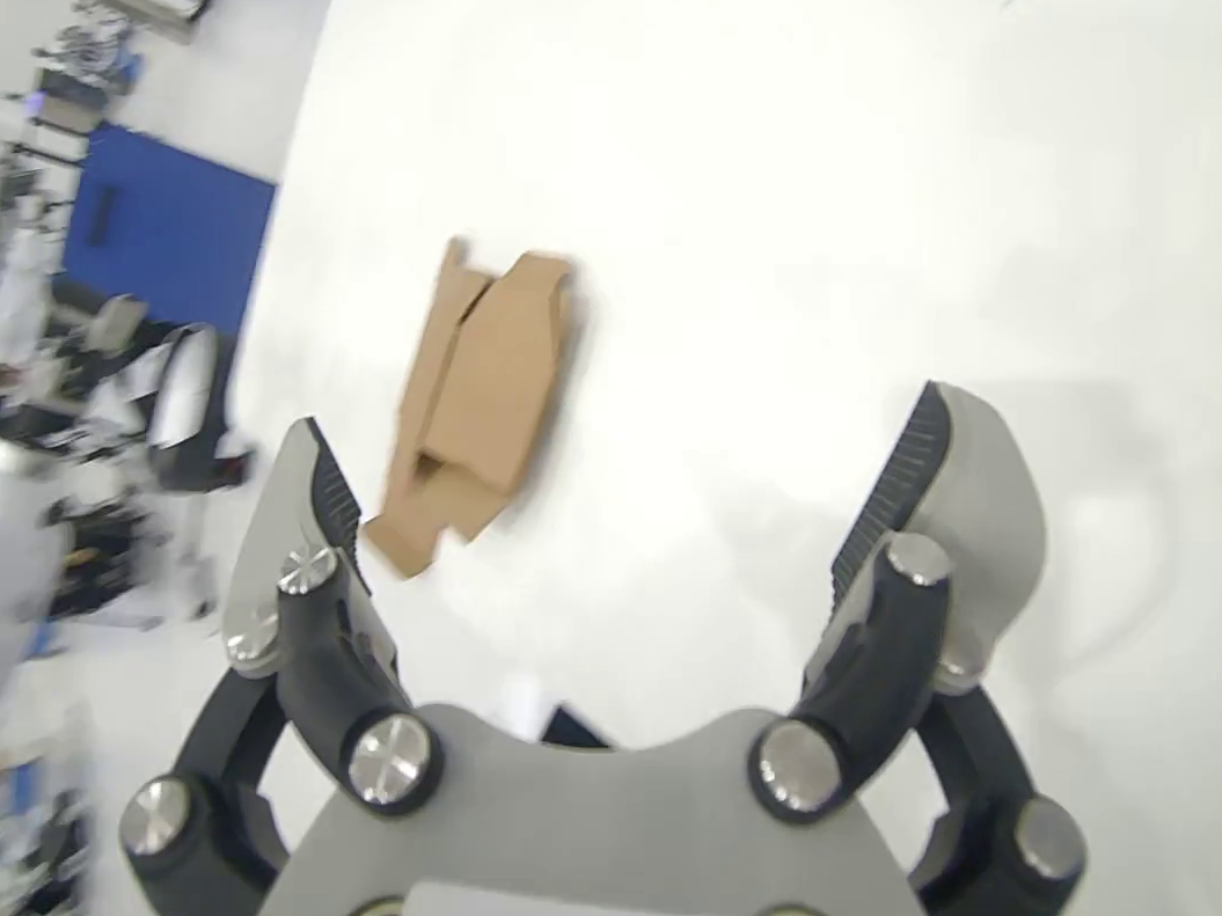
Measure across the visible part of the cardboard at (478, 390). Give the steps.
Physical span ≈ 20.8 cm
Endpoints: (427, 566), (517, 261)
Span in pixels = √((517 − 427)² + (566 − 261)²) = 318 px
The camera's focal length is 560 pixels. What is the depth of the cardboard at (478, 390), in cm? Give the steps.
Depth = focal length × physical span ÷ span in pixels = 560 × 20.8 ÷ 318 = 36.6 cm
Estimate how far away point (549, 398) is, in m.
0.316
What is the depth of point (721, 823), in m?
0.055
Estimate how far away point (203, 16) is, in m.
4.560
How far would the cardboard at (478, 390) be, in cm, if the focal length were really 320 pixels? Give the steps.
Depth = focal length × physical span ÷ span in pixels = 320 × 20.8 ÷ 318 = 20.9 cm
